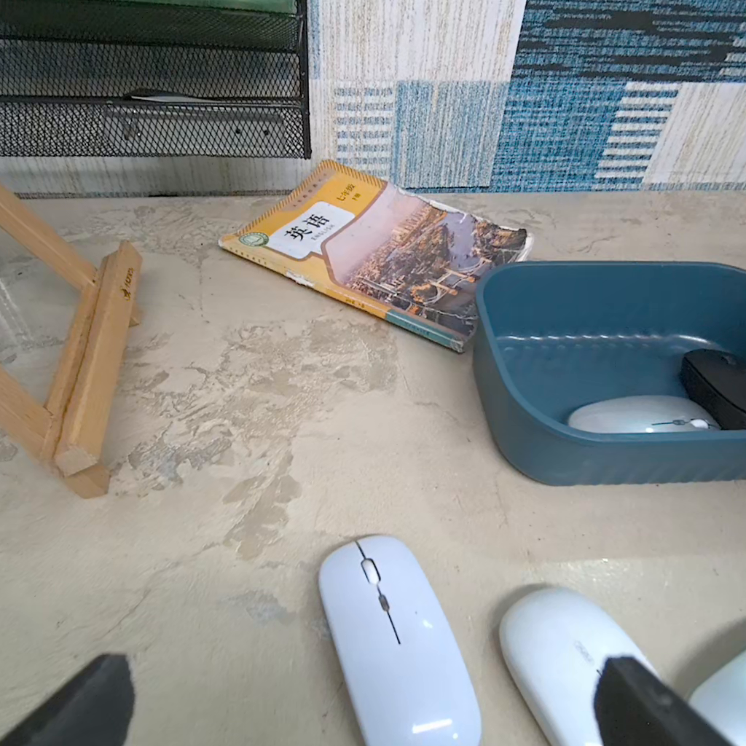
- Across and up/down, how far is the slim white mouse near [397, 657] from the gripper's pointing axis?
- Right by 1.2 cm, then down by 11.2 cm.
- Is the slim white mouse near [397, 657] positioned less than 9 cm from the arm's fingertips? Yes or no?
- No.
